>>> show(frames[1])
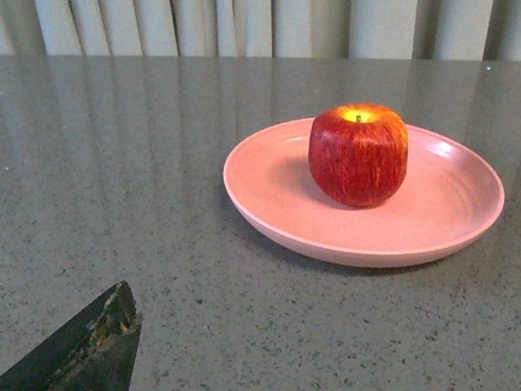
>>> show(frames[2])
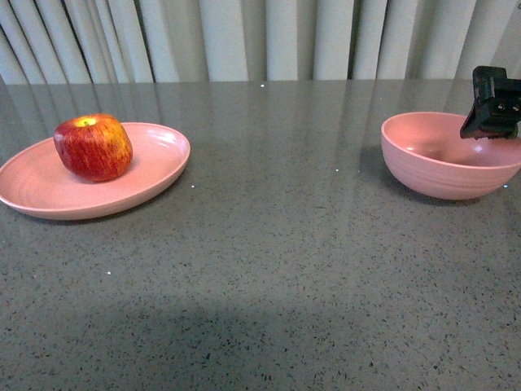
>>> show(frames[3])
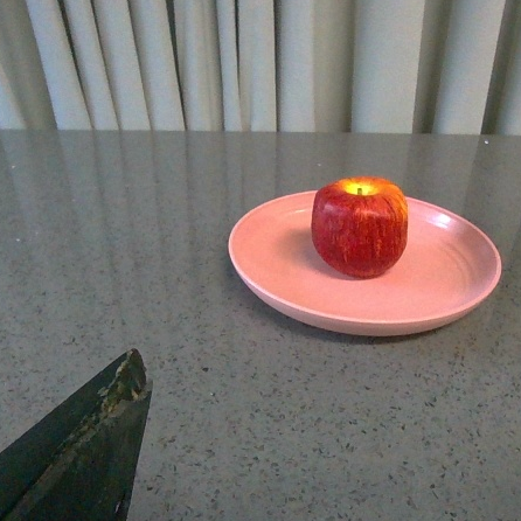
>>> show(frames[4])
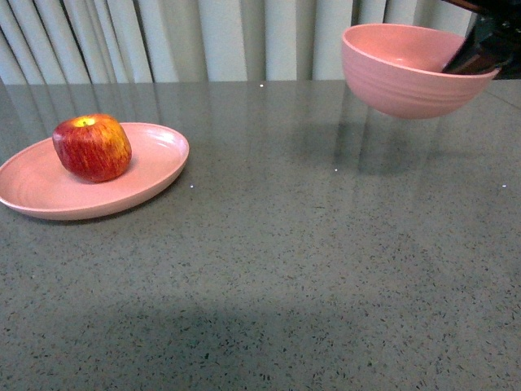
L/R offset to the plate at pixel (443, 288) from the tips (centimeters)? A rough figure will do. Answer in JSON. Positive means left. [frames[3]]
{"left_cm": -10}
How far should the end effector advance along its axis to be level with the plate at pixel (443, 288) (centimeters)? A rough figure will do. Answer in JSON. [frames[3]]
{"value_cm": 20}
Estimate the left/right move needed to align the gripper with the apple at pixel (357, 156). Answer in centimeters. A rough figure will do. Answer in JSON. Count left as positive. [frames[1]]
{"left_cm": -4}
